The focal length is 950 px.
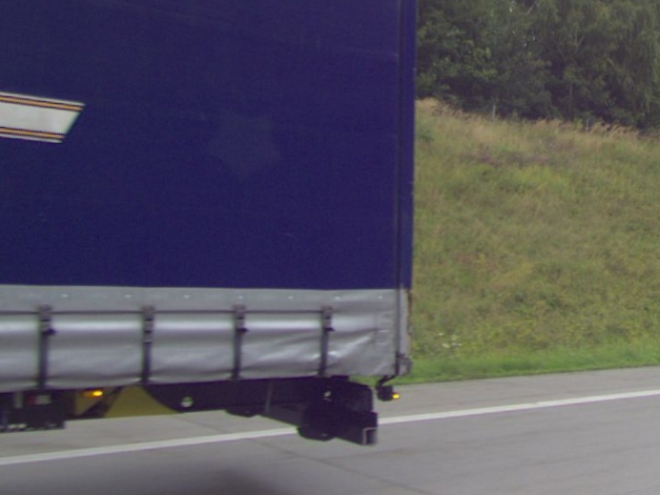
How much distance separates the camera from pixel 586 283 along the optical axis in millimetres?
22892

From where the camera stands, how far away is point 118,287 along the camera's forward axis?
212 inches

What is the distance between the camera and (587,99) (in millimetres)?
50140

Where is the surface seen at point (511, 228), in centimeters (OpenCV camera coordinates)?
(488, -51, 2509)

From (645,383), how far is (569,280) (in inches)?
399

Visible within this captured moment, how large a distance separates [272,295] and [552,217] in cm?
2232

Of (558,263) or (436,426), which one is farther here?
(558,263)

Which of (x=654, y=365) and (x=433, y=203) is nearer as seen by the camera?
(x=654, y=365)

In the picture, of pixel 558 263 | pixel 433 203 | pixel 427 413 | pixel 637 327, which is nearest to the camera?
pixel 427 413

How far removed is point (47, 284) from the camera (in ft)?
17.1

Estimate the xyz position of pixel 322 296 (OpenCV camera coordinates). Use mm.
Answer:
(-29, 288, 5951)

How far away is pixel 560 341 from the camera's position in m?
19.6

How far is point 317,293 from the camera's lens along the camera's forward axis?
5.94 m

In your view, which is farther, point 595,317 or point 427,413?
point 595,317

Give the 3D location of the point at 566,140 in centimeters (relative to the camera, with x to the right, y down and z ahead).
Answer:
(923, -405, 3618)

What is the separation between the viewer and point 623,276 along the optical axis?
24.1 meters

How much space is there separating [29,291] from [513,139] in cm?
2879

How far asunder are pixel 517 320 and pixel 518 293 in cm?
190

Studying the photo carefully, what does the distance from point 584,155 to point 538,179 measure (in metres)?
6.58

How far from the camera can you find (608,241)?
1030 inches

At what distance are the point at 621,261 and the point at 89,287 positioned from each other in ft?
70.7

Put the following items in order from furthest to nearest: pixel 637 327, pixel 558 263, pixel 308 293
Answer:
pixel 558 263, pixel 637 327, pixel 308 293

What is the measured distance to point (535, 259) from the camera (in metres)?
23.6
